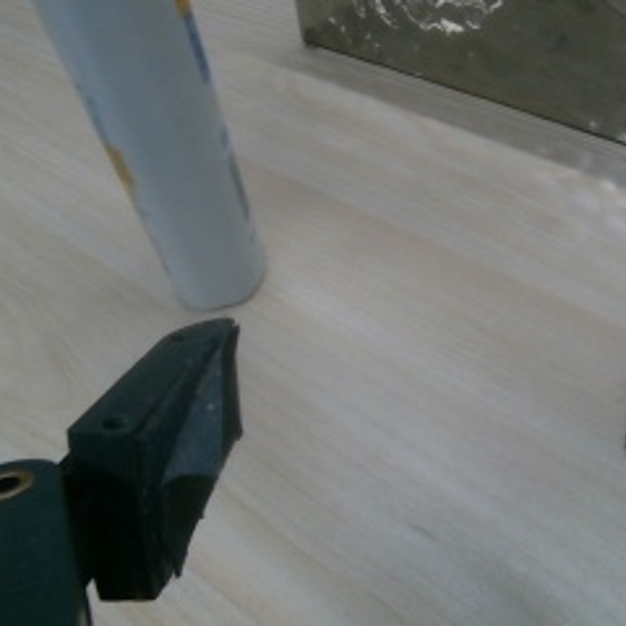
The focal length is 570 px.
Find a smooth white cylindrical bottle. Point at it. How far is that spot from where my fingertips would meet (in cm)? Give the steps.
Where the fingertips would meet: at (427, 345), depth ≈ 11.2 cm
Smooth white cylindrical bottle: at (129, 45), depth ≈ 13.5 cm
Ahead = object depth − fingertip depth = 13.5 − 11.2 = 2.3 cm
Right of the fingertips ≈ -7.0 cm
Down from the fingertips ≈ -7.1 cm
Total distance = √(ahead² + right² + down²) = √(2.3² + (-7.0)² + (-7.1)²) = 10.2 cm
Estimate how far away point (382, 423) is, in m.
0.17
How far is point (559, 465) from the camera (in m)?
0.16
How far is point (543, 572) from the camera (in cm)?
14.6
